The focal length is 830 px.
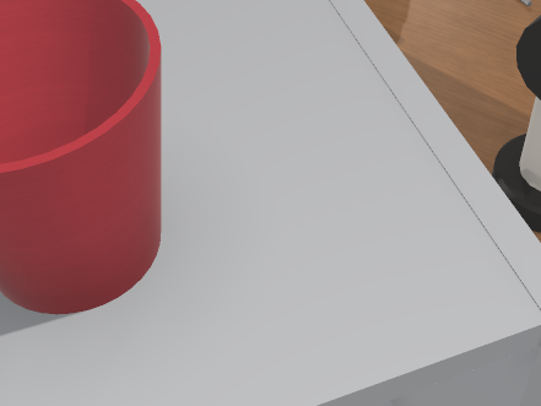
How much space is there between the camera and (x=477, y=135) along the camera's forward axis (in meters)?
0.919

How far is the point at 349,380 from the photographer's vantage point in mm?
243

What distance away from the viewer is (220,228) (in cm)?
28.5

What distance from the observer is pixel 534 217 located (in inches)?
31.81

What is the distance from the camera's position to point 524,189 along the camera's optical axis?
817 mm

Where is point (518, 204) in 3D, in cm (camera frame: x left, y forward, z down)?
(-24.5, 81.0, 0.1)

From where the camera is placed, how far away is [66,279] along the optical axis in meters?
0.246

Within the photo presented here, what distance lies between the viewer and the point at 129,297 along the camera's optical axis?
0.268 m

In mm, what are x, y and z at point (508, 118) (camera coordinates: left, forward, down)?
(-271, 935, -96)

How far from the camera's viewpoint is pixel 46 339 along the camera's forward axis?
259 millimetres

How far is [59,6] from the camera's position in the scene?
256 millimetres
